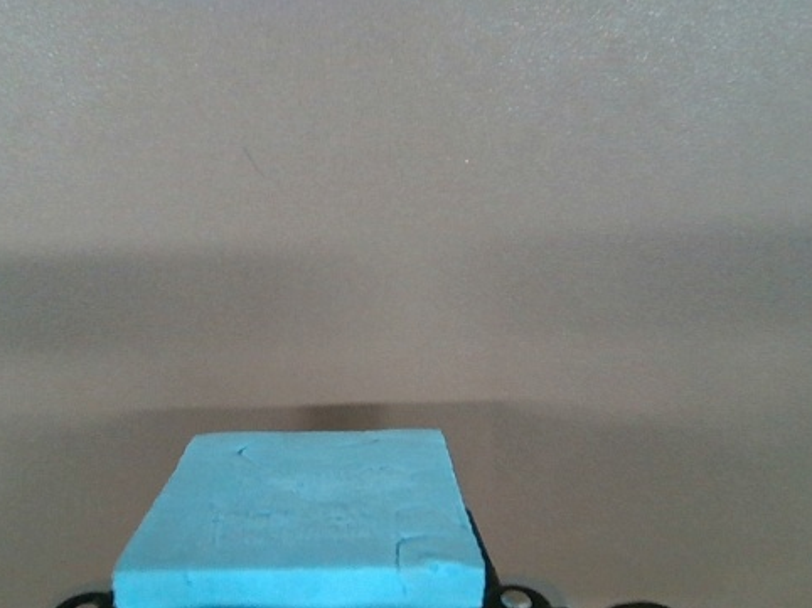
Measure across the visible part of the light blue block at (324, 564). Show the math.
Real span ≈ 6.1 cm
Opposite edges: (117, 564), (482, 564)
Span in the image = 482 - 117 = 365 px
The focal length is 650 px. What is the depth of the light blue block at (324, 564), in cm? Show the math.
Distance = focal length × real span / span in the image = 650 × 6.1 / 365 = 10.9 cm
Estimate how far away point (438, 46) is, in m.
0.182
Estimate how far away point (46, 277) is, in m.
0.199
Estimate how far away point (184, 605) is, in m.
0.107
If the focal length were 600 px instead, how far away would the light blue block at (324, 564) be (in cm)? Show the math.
Distance = focal length × real span / span in the image = 600 × 6.1 / 365 = 10.0 cm
